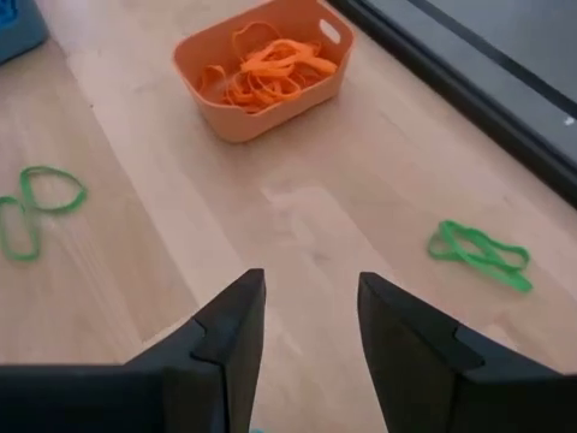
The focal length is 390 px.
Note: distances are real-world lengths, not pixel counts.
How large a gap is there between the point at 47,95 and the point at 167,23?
0.529ft

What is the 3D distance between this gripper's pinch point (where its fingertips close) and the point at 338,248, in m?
0.208

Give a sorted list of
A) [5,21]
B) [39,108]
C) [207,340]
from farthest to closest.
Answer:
[5,21] → [39,108] → [207,340]

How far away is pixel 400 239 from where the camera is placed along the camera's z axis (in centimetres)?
31.6

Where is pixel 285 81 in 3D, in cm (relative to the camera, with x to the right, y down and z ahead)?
(-0.3, -12.3, 35.5)

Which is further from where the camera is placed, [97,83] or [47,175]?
[97,83]

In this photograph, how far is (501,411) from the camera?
0.166 feet

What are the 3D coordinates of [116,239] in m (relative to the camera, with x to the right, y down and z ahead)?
(-0.145, 0.020, 0.325)

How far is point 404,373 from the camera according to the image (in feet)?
0.253

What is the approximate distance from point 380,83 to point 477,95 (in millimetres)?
92

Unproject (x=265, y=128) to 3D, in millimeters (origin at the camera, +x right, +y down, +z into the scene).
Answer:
(-22, -81, 358)

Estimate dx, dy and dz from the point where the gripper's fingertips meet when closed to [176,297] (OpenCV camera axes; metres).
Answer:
(-0.095, 0.044, 0.190)

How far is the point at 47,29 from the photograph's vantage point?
456 millimetres

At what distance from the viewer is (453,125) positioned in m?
0.370

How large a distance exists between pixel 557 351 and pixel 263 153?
274 millimetres

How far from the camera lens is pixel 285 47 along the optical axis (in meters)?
0.372

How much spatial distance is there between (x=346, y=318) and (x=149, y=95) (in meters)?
0.299

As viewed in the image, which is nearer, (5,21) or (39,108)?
(39,108)

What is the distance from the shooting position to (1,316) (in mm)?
296

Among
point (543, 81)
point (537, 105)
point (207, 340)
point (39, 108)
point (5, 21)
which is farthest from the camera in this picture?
point (543, 81)

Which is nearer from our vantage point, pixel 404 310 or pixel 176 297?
pixel 404 310

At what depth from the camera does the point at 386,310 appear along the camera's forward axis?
0.084 m

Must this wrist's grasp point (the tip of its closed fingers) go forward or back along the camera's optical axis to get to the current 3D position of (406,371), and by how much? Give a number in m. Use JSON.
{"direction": "back", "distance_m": 0.033}

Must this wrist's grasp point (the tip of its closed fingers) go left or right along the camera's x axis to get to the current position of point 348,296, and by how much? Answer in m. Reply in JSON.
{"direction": "right", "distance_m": 0.037}

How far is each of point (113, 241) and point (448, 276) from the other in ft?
0.892

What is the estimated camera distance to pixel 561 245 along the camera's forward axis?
30.9cm

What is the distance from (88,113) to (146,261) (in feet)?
0.615
